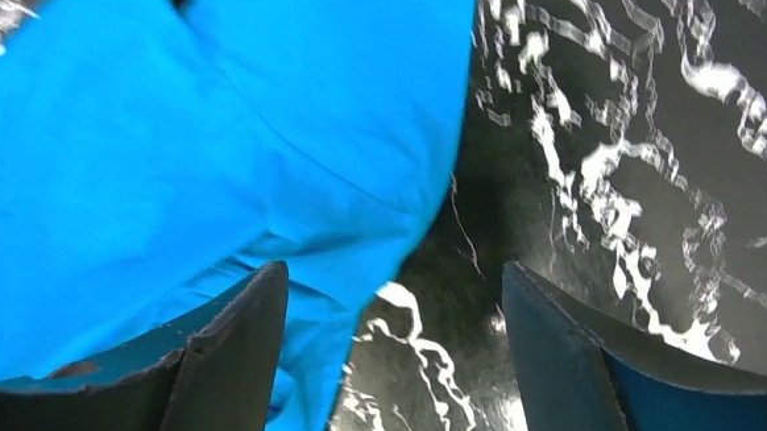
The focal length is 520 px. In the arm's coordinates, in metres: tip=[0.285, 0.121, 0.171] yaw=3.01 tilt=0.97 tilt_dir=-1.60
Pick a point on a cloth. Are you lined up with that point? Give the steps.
Cloth: pixel (164, 150)
Spot straight below the gripper: (436, 266)
Gap right in the picture ≈ -0.159 m
Gap up in the picture ≈ 0.070 m
Picture right, in the arm's axes = (cos(yaw), sin(yaw)) = (cos(3.01), sin(3.01)) = (-0.991, 0.131)
Picture up, in the arm's axes = (-sin(yaw), cos(yaw)) = (-0.131, -0.991)
Move = gap right × picture right + gap up × picture up = -0.159 × (-0.991, 0.131) + 0.070 × (-0.131, -0.991) = (0.148, -0.090) m
Target = tip + move = (0.285, 0.121) + (0.148, -0.090) = (0.433, 0.031) m
Distance to move = √(0.148² + (-0.090)²) = 0.173 m
Lined up (within 0.02 m)? 0.173 ≥ 0.02, so no
